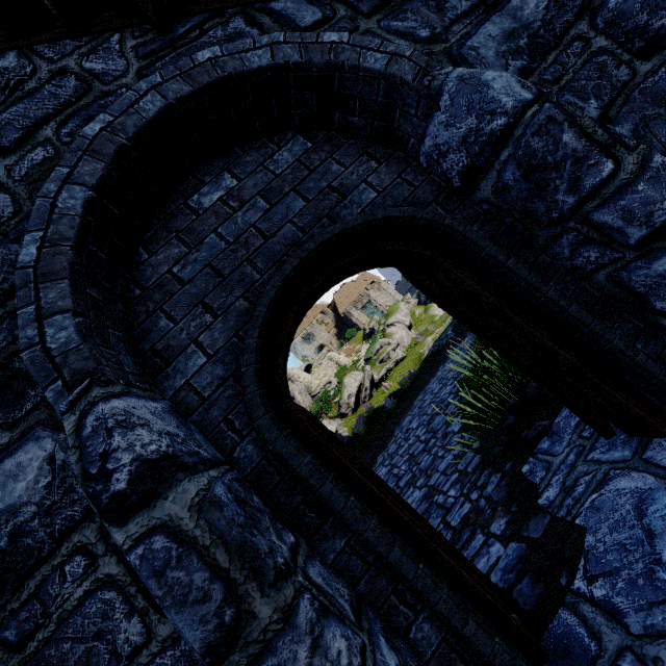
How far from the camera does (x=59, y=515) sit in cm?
165

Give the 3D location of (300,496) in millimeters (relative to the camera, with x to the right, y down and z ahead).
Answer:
(-212, 1062, 2158)

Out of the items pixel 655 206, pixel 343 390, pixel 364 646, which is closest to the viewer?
pixel 364 646

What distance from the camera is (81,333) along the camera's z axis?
1.85 m

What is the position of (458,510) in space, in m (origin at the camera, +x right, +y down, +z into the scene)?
(1.57, 2.21, 4.16)

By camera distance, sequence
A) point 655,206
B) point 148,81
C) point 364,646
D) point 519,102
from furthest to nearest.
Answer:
point 148,81 → point 519,102 → point 655,206 → point 364,646

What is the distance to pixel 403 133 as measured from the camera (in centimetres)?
276

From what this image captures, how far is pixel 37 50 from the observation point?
2.48 metres

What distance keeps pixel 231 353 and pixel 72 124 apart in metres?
1.92

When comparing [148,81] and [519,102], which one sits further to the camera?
[148,81]

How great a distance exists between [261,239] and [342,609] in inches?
95.5

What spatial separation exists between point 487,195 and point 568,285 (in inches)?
37.8

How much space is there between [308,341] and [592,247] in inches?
1851

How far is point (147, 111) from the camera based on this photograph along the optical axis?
2.24 m

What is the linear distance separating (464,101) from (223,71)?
5.59 feet

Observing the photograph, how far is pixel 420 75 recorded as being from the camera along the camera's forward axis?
242 cm

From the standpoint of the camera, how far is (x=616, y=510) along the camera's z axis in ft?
7.72

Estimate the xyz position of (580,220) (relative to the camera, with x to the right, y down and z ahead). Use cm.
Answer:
(170, -78, 230)

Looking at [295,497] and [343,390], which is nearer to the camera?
[295,497]

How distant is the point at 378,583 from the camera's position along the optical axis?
2.04m

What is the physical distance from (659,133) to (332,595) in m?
3.75

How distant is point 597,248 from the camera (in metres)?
2.36

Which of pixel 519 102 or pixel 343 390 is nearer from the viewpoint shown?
pixel 519 102
